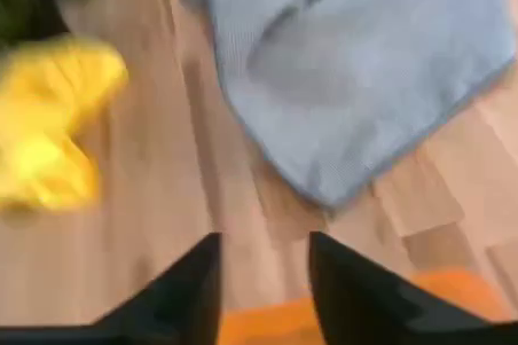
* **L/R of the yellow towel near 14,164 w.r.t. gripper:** Left
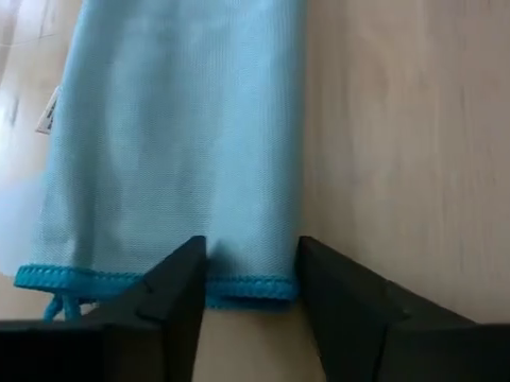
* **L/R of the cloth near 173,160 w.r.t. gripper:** Left
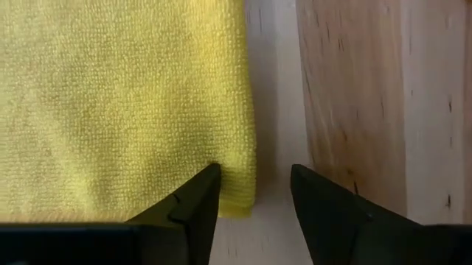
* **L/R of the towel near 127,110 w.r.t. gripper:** Left
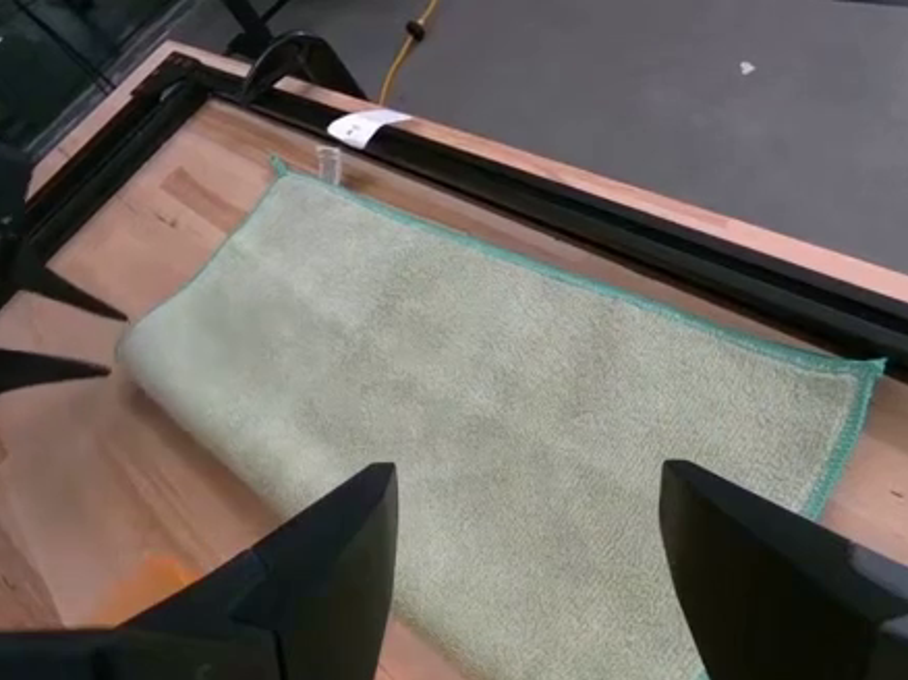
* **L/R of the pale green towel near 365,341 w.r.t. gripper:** Left
